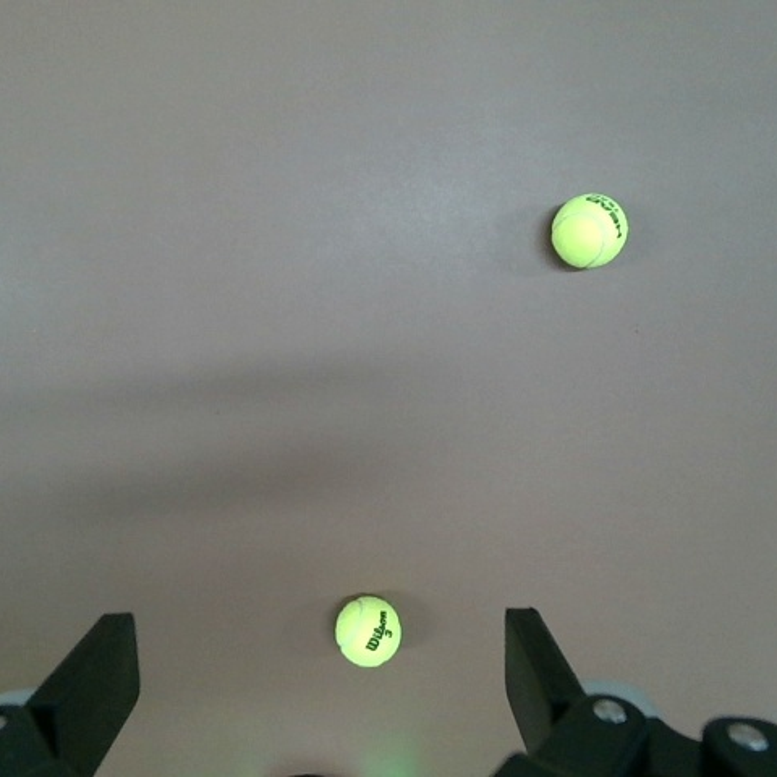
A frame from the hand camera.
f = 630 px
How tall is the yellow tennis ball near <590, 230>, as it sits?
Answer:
It's 2.4 in tall.
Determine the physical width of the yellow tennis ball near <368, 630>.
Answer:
2.6 in wide.
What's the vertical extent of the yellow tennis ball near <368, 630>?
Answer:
I'd say 2.4 in.
